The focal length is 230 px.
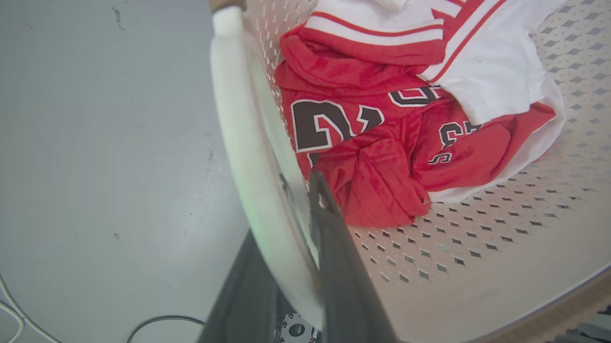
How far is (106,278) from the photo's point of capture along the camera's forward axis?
462mm

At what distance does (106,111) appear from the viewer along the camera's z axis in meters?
0.417

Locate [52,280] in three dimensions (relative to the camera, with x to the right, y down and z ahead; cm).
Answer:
(-51.8, 24.1, 44.4)

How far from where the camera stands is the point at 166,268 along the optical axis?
47.6 centimetres

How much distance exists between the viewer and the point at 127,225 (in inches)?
17.81

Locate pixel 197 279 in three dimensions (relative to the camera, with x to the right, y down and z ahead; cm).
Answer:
(-22.5, 24.5, 48.5)

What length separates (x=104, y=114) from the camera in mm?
417

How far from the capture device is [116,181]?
438 millimetres

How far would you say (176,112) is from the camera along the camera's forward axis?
1.436ft

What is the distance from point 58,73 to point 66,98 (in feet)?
0.149

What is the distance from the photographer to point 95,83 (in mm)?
406

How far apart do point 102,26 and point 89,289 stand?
519 millimetres

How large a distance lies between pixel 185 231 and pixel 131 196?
124 mm

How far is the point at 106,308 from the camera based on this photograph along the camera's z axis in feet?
1.552

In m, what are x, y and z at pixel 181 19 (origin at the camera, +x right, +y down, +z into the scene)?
(-0.224, -0.262, 0.413)

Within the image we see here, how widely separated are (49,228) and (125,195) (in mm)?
167

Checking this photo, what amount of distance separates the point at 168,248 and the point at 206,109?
0.966 ft

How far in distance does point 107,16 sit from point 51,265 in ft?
1.632
